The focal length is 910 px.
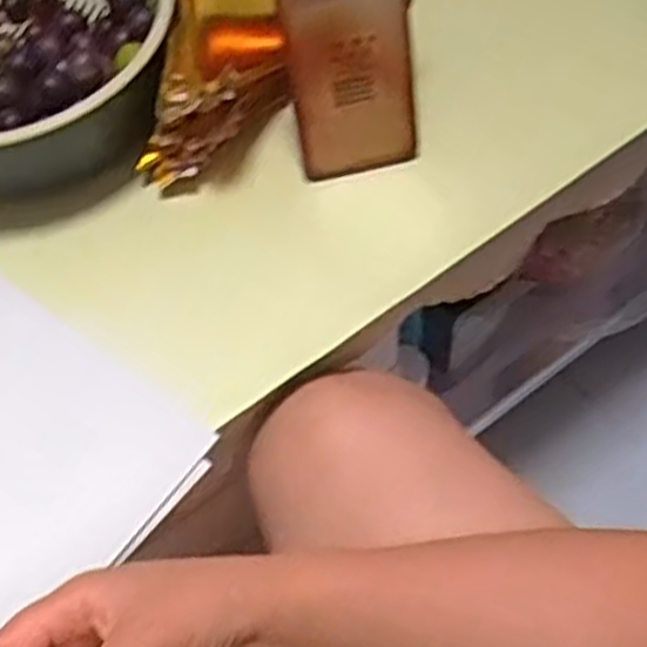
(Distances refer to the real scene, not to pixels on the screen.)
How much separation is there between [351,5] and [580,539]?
0.312 meters

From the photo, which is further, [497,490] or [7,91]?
[7,91]

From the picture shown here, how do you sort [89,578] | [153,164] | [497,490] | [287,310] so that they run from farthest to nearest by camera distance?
[287,310] > [153,164] > [497,490] > [89,578]

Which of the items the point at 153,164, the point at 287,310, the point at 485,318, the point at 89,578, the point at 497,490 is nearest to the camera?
the point at 89,578

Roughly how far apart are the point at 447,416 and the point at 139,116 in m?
0.268

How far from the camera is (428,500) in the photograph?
51.0 cm

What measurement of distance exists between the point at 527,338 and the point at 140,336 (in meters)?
0.466

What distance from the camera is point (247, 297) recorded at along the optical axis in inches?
24.93

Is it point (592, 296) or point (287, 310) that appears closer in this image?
point (287, 310)

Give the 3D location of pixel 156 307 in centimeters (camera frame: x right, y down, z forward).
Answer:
(-11.3, -1.1, 62.1)

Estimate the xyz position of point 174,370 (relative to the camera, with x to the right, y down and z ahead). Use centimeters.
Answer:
(-10.5, 3.3, 64.1)

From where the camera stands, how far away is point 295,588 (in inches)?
15.96

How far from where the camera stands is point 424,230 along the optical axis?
63.4 cm

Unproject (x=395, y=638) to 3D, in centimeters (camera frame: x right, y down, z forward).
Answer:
(3.2, 14.2, 40.5)

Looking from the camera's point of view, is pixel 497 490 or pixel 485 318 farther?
pixel 485 318

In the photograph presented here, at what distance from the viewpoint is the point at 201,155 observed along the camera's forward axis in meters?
0.574

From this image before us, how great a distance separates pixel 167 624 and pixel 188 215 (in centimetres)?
29.1

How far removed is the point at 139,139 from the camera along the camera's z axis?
58.0cm

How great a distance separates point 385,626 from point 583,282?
0.568m

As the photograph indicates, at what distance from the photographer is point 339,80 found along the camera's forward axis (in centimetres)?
55.1

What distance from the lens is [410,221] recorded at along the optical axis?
24.58 inches

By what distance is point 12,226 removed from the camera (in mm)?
586

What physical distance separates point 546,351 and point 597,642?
1.930 feet
